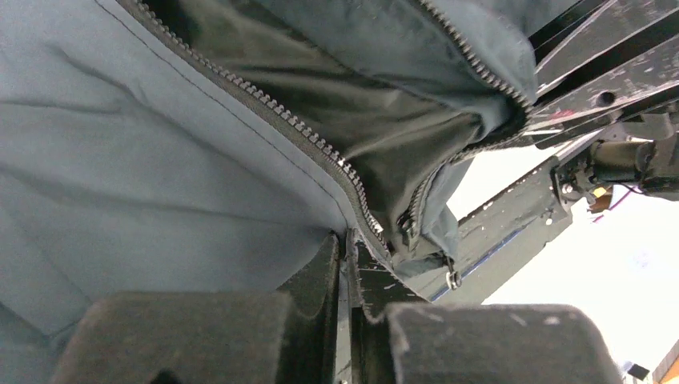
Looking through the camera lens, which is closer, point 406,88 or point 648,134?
point 406,88

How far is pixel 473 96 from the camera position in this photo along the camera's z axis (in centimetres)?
17.0

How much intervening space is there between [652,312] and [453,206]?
616mm

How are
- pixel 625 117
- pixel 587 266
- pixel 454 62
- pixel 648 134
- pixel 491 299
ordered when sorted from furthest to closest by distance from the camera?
pixel 587 266
pixel 491 299
pixel 648 134
pixel 625 117
pixel 454 62

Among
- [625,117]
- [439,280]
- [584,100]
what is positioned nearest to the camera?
[584,100]

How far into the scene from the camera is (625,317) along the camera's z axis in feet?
2.11

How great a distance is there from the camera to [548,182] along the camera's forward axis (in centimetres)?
47.8

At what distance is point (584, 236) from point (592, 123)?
415 mm

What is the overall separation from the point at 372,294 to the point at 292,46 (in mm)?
138

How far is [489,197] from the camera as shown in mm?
429

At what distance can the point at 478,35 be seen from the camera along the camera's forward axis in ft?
0.50

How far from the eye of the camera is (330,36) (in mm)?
166

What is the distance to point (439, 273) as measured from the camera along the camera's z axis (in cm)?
39.4

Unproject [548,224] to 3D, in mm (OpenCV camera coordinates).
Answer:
(288, 46, 488)

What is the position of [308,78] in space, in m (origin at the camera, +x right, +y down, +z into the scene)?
(-0.019, -0.058, 0.177)

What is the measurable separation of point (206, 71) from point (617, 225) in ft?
2.26

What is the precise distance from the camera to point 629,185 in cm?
47.0

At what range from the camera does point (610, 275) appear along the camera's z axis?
1.946 ft

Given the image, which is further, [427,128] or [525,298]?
[525,298]

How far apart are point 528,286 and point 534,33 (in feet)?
1.23

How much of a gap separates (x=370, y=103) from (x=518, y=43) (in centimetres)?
7.8

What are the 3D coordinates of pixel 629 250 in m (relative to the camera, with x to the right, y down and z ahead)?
(0.511, 0.104, 0.614)

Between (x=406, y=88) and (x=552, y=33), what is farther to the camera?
(x=552, y=33)
